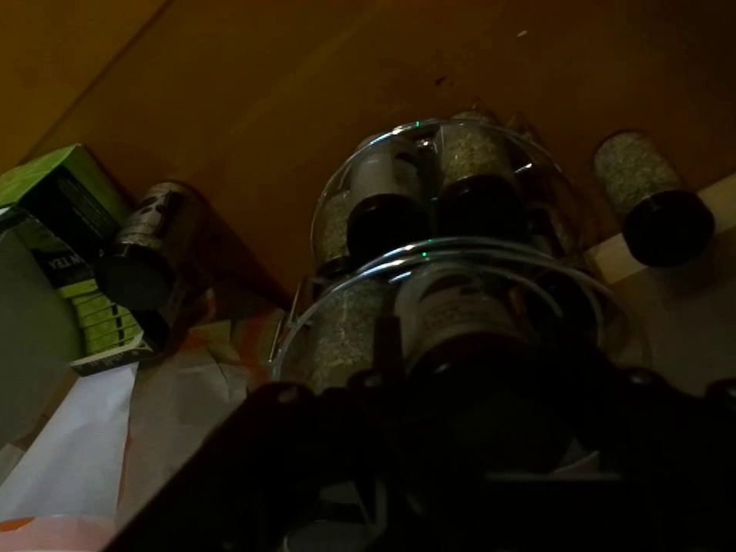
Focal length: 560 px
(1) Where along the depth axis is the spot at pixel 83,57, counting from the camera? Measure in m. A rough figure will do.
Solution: Roughly 0.35 meters.
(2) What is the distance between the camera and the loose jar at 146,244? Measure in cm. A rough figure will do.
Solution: Roughly 34 centimeters.
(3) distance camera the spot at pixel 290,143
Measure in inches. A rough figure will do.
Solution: That's 15 inches.
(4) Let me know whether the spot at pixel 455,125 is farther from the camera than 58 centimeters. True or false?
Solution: false
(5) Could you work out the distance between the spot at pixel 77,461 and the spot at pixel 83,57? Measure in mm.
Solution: approx 286 millimeters
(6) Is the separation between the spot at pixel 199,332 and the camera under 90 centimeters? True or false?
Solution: true
